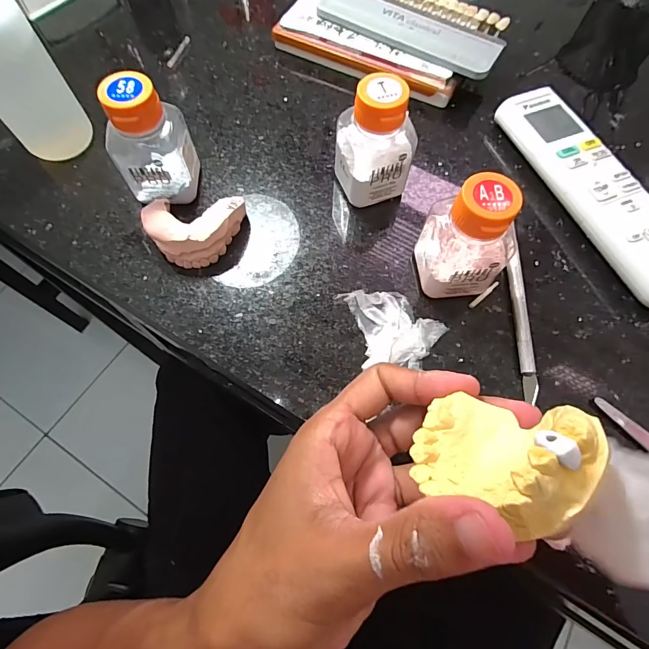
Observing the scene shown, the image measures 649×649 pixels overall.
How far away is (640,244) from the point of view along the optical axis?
0.777 ft

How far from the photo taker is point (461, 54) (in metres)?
0.293

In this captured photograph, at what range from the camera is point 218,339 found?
0.762ft

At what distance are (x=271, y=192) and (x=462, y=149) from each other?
0.483ft

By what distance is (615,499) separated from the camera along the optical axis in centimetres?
12.6

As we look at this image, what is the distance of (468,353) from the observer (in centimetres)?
23.1

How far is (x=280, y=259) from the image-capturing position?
252 mm

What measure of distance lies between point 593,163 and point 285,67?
24.5 centimetres

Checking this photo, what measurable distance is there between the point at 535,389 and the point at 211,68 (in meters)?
0.340

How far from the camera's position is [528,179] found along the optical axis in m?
0.282

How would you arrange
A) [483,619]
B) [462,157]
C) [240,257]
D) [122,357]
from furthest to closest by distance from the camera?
1. [122,357]
2. [483,619]
3. [462,157]
4. [240,257]

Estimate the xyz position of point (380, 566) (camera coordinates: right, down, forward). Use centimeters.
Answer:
(1.6, 7.0, 11.3)

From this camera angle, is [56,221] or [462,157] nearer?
[56,221]

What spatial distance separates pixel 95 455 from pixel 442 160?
1103 millimetres

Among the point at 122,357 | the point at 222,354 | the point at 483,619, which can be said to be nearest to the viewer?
the point at 222,354

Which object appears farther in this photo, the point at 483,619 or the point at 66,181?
the point at 483,619

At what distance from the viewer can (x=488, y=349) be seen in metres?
0.233

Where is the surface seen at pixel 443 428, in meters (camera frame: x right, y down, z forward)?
(0.045, 0.039, 0.146)

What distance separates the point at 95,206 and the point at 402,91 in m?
0.212

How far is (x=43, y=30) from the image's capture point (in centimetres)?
35.1

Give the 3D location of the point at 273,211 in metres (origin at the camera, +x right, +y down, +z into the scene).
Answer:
(-0.035, -0.078, 0.268)

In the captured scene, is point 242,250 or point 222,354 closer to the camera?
point 222,354

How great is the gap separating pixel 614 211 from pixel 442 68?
0.527 feet
